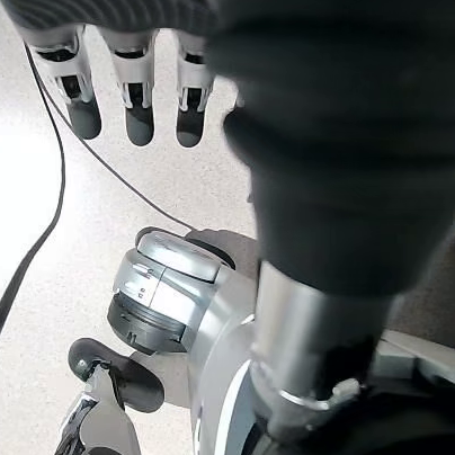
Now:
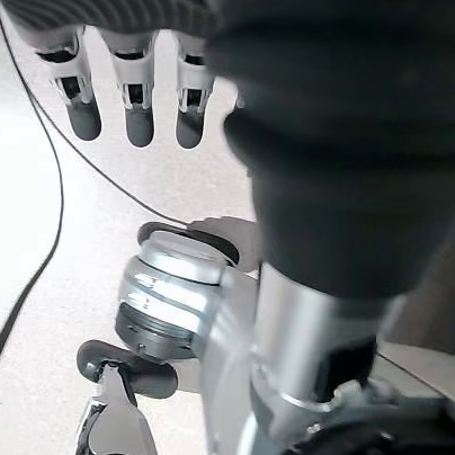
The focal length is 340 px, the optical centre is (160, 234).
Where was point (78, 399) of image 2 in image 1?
[61, 401]
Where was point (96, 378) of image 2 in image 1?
[85, 377]
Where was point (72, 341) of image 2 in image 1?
[62, 341]
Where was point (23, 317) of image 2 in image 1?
[14, 311]
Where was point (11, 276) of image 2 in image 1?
[7, 269]
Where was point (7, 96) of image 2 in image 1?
[21, 93]
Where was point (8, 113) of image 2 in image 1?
[20, 109]
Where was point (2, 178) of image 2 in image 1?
[8, 172]
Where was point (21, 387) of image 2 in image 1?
[6, 384]
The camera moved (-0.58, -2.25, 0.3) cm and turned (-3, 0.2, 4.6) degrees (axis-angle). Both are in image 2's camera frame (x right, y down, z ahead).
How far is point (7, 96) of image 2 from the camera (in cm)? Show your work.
Match in image 1: (21, 93)
Lens distortion: small
Without the rotation = (21, 93) rotated by (3, -0.2, -4.6) degrees = (5, 84)
Parallax in y = 84 − 96 = -12 px
Pixels from centre = 84 − 234 = -150 px
Depth = (focal length × move down − pixels from centre × move ahead) ÷ parallax = (340 × (-2.25) − (-150) × 0.3) ÷ (-12) = (-765 − (-45)) ÷ (-12) = -720 ÷ (-12) = 60.0 cm
